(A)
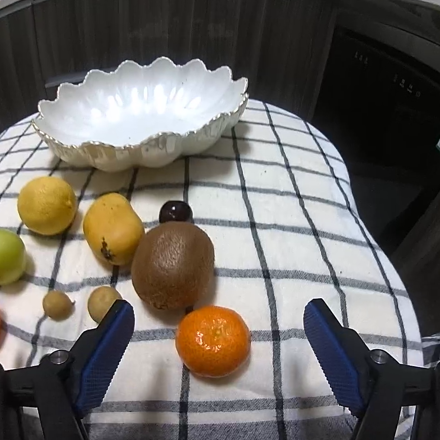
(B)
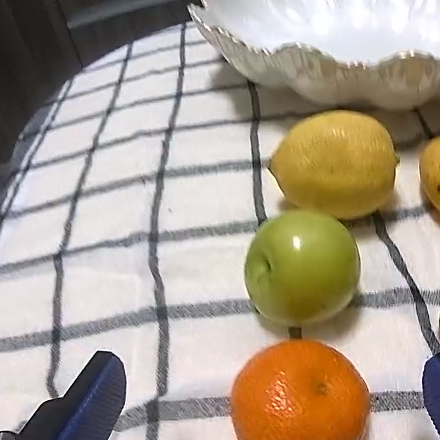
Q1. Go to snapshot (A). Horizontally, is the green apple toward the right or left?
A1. left

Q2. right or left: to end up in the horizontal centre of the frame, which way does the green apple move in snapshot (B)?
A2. left

